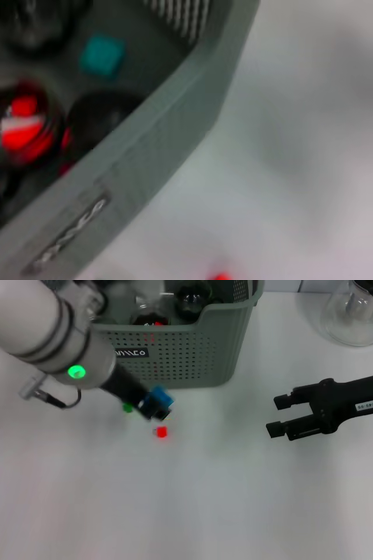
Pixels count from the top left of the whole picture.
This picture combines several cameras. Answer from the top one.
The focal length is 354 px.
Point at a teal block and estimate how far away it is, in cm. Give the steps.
Position in the image: (101, 55)
Edges: (84, 50), (121, 62)
Span in pixels = sqrt((121 - 84)^2 + (62 - 50)^2) = 39 px
Physical span: about 4.0 cm
Depth = focal length * physical span / span in pixels = 354 * 4.0 / 39 = 36.3 cm
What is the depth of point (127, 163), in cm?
19.5
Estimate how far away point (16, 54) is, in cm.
36.6
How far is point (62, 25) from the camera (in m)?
0.364
